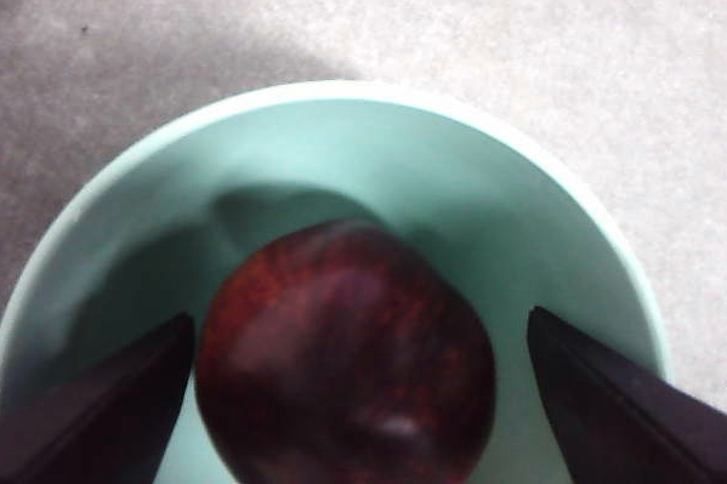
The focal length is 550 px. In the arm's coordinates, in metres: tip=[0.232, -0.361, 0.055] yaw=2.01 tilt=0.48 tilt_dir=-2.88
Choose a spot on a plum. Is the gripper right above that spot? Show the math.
Plum: pixel (345, 354)
Where the gripper would land: (368, 326)
Offset right in the picture ~ -0.006 m
Offset up in the picture ~ -0.001 m
Picture right, in the arm's axes = (cos(yaw), sin(yaw)) = (cos(2.01), sin(2.01)) = (-0.425, 0.905)
Picture up, in the arm's axes = (-sin(yaw), cos(yaw)) = (-0.905, -0.425)
Move = offset right * picture right + offset up * picture up = -0.006 * (-0.425, 0.905) + (-0.001) * (-0.905, -0.425) = (0.003, -0.005) m
New position = tip + move = (0.232, -0.361) + (0.003, -0.005) = (0.235, -0.366) m
Length of the move = sqrt(0.003**2 + (-0.005)**2) = 0.006 m
Lined up (within 0.02 m)? 0.006 < 0.02, so yes
